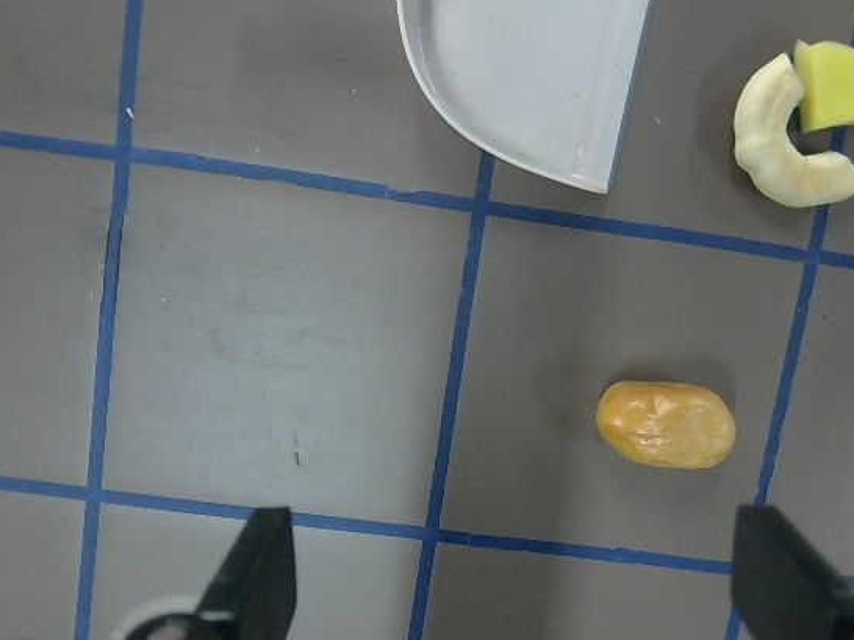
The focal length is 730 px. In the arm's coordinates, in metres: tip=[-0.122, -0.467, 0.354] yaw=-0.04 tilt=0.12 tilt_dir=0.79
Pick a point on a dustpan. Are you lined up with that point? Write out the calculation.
Dustpan: at (521, 61)
Going straight down, the gripper lands at: (447, 345)
Offset right in the image ≈ 0.052 m
Offset up in the image ≈ 0.188 m
Image right, in the arm's axes = (cos(yaw), sin(yaw)) = (cos(-0.04), sin(-0.04)) = (0.999, -0.040)
Image up, in the arm's axes = (-sin(yaw), cos(yaw)) = (0.040, 0.999)
Move = offset right × image right + offset up × image up = 0.052 × (0.999, -0.040) + 0.188 × (0.040, 0.999) = (0.059, 0.186) m
New position = tip + move = (-0.122, -0.467) + (0.059, 0.186) = (-0.063, -0.281) m
Length of the move = √(0.059² + 0.186²) = 0.195 m
Lined up (within 0.02 m)? 0.195 ≥ 0.02, so no
